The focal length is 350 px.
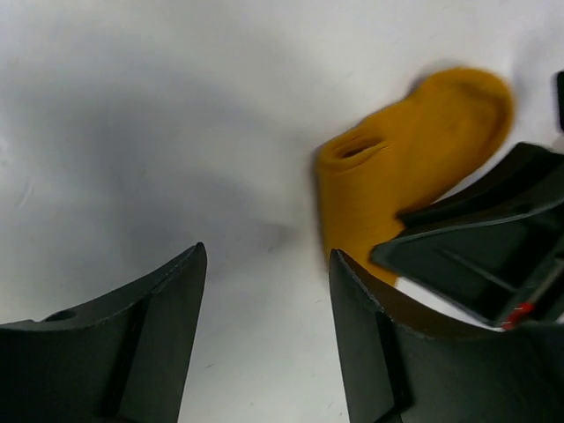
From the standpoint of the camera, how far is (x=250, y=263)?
189 mm

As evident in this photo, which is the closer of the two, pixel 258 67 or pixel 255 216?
pixel 258 67

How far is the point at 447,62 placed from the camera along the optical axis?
0.667 feet

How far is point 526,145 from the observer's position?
0.21 metres

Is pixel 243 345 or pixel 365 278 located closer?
pixel 365 278

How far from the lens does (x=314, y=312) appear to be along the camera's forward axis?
0.761ft

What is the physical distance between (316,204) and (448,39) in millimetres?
122

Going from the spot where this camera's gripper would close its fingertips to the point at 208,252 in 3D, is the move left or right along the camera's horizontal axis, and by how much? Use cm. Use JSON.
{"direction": "left", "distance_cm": 3.0}

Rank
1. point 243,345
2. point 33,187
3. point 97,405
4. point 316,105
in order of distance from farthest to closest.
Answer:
point 243,345 → point 316,105 → point 33,187 → point 97,405

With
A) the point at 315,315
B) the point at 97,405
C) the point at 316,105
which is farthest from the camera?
the point at 315,315

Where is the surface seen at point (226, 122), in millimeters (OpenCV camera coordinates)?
(-24, -39, 148)

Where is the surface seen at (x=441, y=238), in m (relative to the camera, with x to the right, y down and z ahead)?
(0.089, 0.014, 0.190)

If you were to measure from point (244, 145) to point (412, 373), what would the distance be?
122mm

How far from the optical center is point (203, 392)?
20.9 centimetres

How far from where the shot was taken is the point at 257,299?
0.20 metres

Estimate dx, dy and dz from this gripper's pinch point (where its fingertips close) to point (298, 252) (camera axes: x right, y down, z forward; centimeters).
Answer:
(1.6, 0.5, 5.4)

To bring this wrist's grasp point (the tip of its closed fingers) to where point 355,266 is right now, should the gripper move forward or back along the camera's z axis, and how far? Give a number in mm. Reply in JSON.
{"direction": "back", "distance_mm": 30}

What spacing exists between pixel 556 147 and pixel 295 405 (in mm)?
332

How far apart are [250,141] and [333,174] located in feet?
0.15

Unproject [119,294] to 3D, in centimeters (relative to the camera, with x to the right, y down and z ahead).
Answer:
(-4.3, 2.2, 9.1)

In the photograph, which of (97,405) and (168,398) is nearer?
(97,405)

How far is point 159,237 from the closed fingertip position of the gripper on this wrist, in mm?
50

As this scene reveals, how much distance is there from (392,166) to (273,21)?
0.310ft

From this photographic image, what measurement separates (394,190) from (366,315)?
0.407 feet

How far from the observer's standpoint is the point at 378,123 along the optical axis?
0.606ft

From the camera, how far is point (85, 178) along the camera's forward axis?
132 mm

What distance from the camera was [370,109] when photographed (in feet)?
0.61
